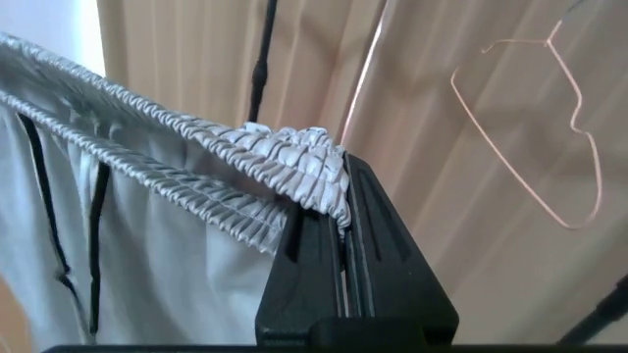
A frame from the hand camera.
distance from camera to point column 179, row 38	104 cm.
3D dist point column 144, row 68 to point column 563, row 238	139 cm.
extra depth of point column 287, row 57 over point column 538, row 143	21 cm.
